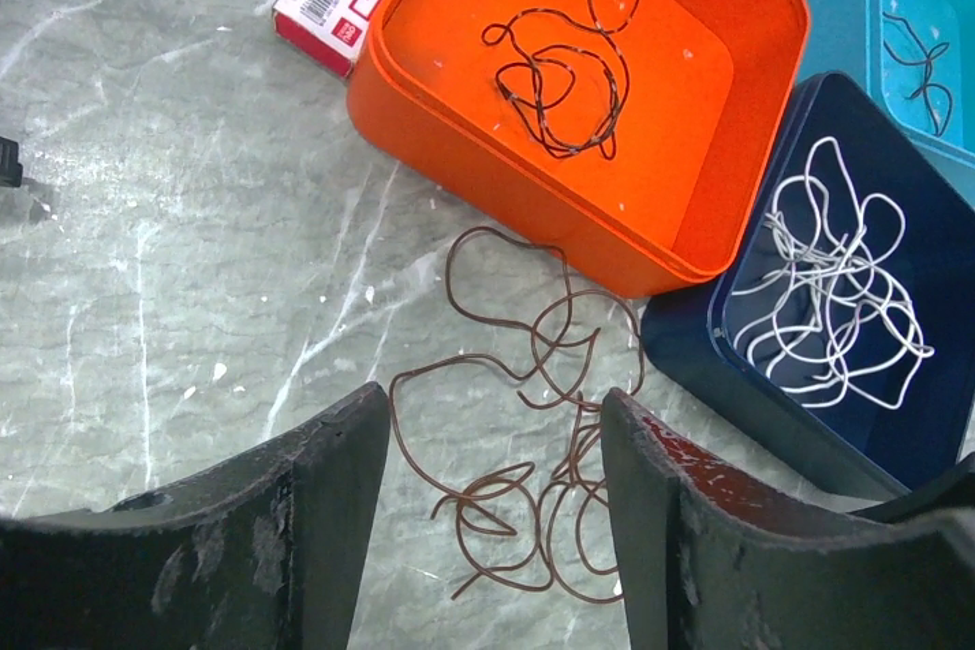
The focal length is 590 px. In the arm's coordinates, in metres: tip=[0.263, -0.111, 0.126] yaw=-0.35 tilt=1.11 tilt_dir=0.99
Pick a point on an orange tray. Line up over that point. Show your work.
Orange tray: at (645, 212)
Going straight down, the gripper lands at: (387, 407)
Error right in the image ≈ 0.132 m
Error up in the image ≈ 0.109 m
Image right, in the arm's axes = (cos(yaw), sin(yaw)) = (cos(-0.35), sin(-0.35)) = (0.939, -0.343)
Image up, in the arm's axes = (-sin(yaw), cos(yaw)) = (0.343, 0.939)
Move = error right × image right + error up × image up = 0.132 × (0.939, -0.343) + 0.109 × (0.343, 0.939) = (0.161, 0.057) m
New position = tip + move = (0.263, -0.111) + (0.161, 0.057) = (0.424, -0.054) m
Distance to move = √(0.161² + 0.057²) = 0.171 m
Lined up before moving (within 0.02 m)? 0.171 ≥ 0.02, so no
